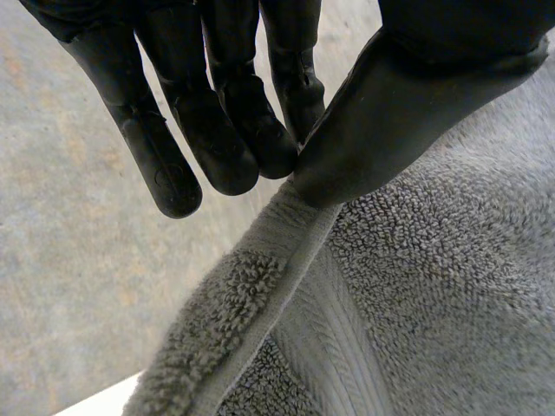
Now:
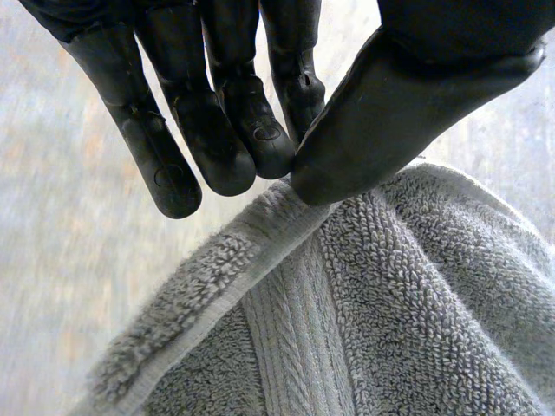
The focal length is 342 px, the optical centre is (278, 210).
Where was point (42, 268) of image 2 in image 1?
[82, 251]
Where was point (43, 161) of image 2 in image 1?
[46, 174]
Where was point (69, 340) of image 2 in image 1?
[124, 292]
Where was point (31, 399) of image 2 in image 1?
[117, 335]
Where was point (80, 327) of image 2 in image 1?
[127, 282]
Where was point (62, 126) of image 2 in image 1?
[46, 143]
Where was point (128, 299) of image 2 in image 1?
[153, 253]
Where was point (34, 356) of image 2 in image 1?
[105, 309]
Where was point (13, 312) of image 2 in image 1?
[78, 285]
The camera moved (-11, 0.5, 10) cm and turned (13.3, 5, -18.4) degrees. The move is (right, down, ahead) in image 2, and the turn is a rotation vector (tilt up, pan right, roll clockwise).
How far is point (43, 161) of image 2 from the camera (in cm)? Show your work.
Same point in image 1: (46, 174)
Lens distortion: small
Without the rotation = (46, 174) rotated by (-13.3, -5, 18.4) degrees = (18, 173)
Parallax in x = 18 - 43 = -25 px
Pixels from centre = 18 - 278 = -260 px
Depth = (focal length · move right - pixels from centre · move ahead) / parallax = (342 · (-11) - (-260) · 10) / (-25) = (-3762 - (-2600)) / (-25) = -1162 / (-25) = 46.5 cm
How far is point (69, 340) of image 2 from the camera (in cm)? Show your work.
Same point in image 1: (124, 292)
Lens distortion: small
Without the rotation = (124, 292) rotated by (-13.3, -5, 18.4) degrees = (40, 321)
Parallax in x = 40 - 69 = -29 px
Pixels from centre = 40 - 278 = -238 px
Depth = (focal length · move right - pixels from centre · move ahead) / parallax = (342 · (-11) - (-238) · 10) / (-29) = (-3762 - (-2380)) / (-29) = -1382 / (-29) = 47.7 cm
